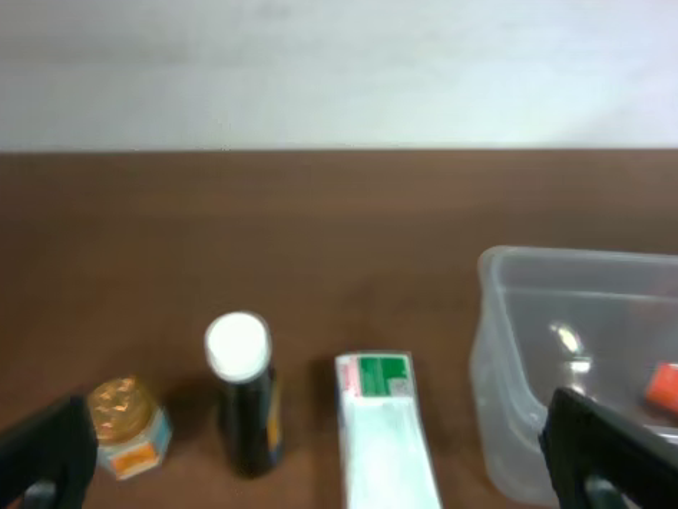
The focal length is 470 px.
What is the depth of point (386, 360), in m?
0.321
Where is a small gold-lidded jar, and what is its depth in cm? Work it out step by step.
Pixel: (126, 413)
Edge pixels: (109, 382), (145, 470)
Apparent span = sqrt((145 - 109)^2 + (470 - 382)^2) = 95 px
Real span: about 5.8 cm
Depth = focal length * real span / apparent span = 470 * 5.8 / 95 = 28.7 cm
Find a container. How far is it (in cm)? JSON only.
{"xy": [595, 314], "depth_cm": 33.0}
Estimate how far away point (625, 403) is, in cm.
32.8
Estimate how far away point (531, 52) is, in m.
0.557
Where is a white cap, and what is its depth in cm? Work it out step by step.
Pixel: (238, 341)
Edge pixels: (237, 313), (237, 382)
Apparent span = 382 - 313 = 69 px
Real span: about 3.4 cm
Depth = focal length * real span / apparent span = 470 * 3.4 / 69 = 23.2 cm
